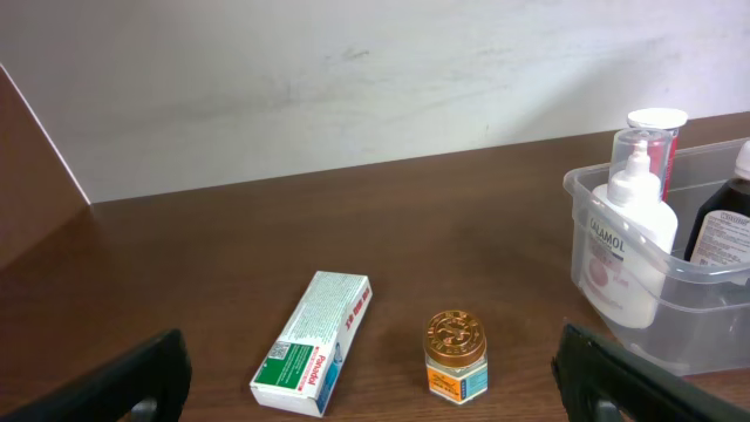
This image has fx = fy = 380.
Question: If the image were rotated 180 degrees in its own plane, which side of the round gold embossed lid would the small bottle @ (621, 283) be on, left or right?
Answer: left

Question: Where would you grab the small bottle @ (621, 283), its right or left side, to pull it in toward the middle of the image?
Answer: left

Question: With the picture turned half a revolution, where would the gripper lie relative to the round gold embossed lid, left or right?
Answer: right

